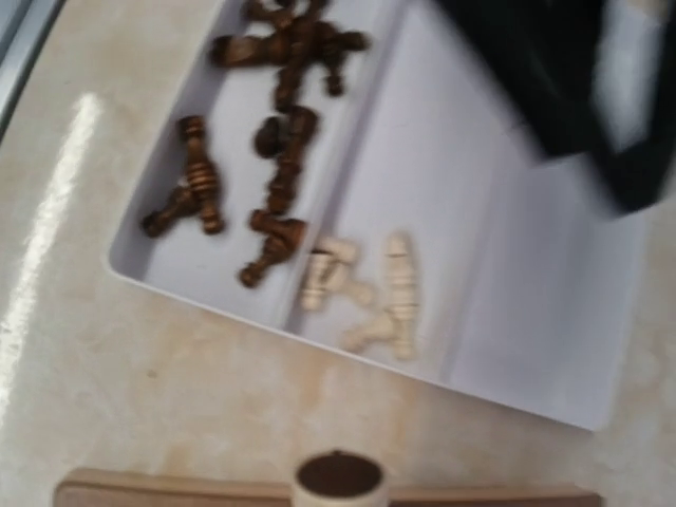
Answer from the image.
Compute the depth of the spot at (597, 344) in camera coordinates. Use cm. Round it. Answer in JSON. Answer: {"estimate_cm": 29}
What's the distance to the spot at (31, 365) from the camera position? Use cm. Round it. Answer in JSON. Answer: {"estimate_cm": 23}
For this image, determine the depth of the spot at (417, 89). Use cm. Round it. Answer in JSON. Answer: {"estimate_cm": 30}
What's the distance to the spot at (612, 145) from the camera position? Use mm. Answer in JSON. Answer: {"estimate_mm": 105}
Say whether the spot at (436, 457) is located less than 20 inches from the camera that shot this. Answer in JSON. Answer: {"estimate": true}
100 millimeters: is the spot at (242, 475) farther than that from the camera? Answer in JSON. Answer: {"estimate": true}
